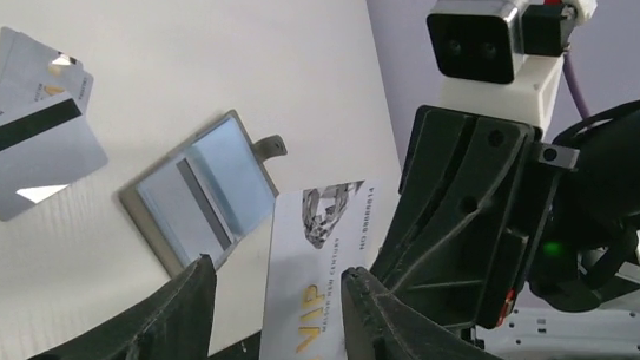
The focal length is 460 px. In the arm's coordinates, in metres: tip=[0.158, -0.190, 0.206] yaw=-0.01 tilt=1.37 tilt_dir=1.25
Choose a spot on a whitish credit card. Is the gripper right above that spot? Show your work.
Whitish credit card: at (323, 223)
Where the gripper would land: (281, 276)
Offset right in the picture ≈ 0.008 m
Offset up in the picture ≈ 0.018 m
Picture right, in the arm's axes = (cos(yaw), sin(yaw)) = (cos(-0.01), sin(-0.01)) = (1.000, -0.010)
Picture up, in the arm's axes = (-sin(yaw), cos(yaw)) = (0.010, 1.000)
Move = offset right * picture right + offset up * picture up = 0.008 * (1.000, -0.010) + 0.018 * (0.010, 1.000) = (0.008, 0.018) m
Target = tip + move = (0.158, -0.190) + (0.008, 0.018) = (0.166, -0.172) m
Distance to move = sqrt(0.008^2 + 0.018^2) = 0.01970 m
Lined up (within 0.02 m)? 0.01970 < 0.02, so yes
